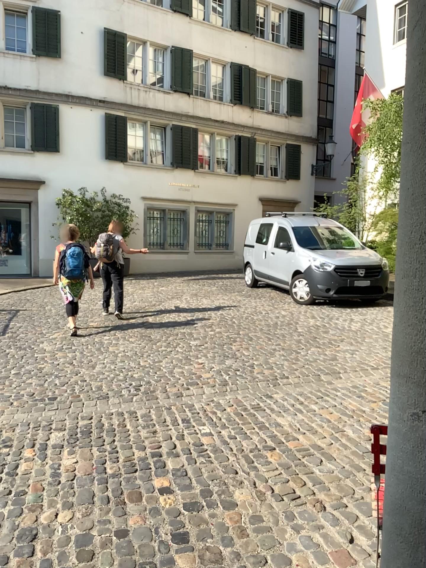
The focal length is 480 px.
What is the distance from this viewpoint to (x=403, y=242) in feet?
3.70

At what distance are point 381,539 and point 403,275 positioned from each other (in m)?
0.68

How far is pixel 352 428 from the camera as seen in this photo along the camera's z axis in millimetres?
3488

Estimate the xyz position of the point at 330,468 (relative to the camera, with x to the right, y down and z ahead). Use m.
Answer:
(0.71, 1.13, 2.89)

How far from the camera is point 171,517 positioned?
2443 millimetres

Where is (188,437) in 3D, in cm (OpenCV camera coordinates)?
(-18, 111, 342)

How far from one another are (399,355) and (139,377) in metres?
3.85

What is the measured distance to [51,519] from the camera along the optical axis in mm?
2438

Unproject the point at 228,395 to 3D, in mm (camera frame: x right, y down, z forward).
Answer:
(132, 1013, 4273)

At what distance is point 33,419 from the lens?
372cm

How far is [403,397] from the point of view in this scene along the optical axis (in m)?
1.14

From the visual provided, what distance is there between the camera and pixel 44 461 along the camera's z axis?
3.06 m

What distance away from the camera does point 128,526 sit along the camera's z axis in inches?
93.3

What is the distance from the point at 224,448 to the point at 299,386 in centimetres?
144

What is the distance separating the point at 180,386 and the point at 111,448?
1331mm

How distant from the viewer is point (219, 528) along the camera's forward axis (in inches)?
92.2
